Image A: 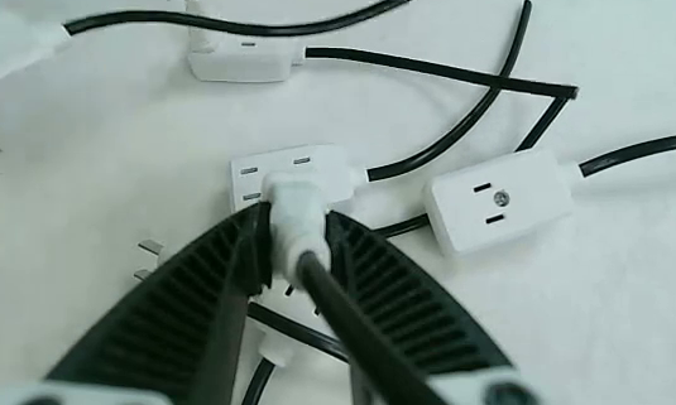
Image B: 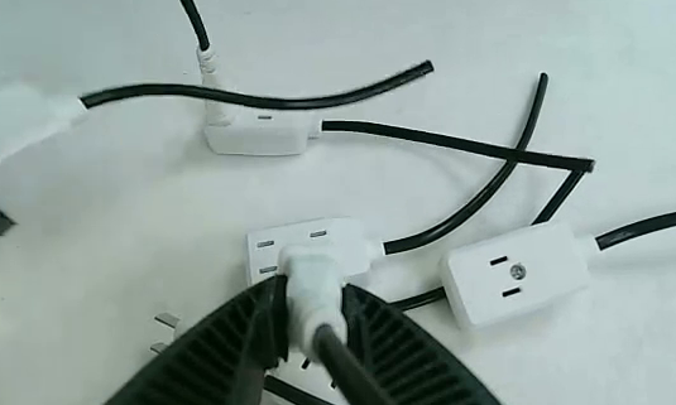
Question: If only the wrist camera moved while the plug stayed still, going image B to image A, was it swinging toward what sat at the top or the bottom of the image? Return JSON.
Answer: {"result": "the bottom"}

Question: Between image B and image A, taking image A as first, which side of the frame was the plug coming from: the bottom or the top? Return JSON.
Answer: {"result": "the top"}

